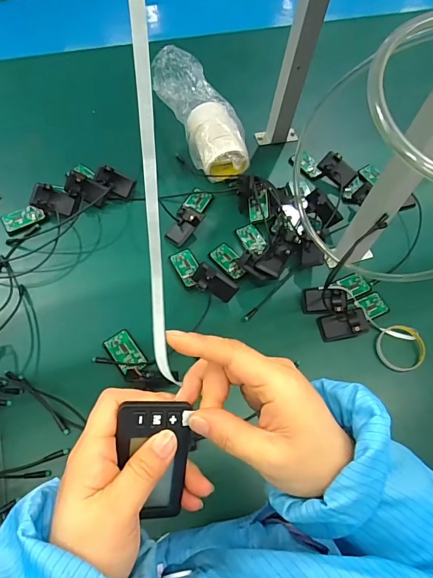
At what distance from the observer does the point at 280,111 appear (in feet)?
2.734

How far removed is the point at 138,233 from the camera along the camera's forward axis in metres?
0.744

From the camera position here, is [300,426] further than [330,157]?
No

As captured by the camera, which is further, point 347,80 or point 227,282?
point 347,80

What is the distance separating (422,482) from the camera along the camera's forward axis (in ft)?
0.851

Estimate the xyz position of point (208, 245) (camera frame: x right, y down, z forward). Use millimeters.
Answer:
(-16, -87, 761)

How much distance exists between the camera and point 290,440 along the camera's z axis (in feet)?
0.762

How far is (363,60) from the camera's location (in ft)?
2.520

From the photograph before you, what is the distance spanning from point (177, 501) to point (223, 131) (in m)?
0.712

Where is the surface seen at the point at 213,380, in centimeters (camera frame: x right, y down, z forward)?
(-0.2, 6.2, 26.4)

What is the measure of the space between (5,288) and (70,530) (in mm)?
584

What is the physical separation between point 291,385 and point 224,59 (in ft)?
3.336

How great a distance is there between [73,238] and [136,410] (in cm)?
58.2

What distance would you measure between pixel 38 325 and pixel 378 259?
68.5 centimetres

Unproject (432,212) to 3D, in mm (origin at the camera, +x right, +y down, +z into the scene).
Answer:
(431, -152, 769)

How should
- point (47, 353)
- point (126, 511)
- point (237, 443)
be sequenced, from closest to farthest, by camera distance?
point (126, 511)
point (237, 443)
point (47, 353)

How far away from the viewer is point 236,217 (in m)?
0.801

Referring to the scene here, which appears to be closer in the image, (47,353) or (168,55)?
(47,353)

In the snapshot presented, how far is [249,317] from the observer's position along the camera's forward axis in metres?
0.697

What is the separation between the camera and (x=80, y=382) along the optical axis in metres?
0.620

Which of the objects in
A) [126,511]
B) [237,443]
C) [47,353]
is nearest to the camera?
[126,511]

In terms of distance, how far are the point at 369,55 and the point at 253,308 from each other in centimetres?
55.1

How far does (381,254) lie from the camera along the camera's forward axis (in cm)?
81.9
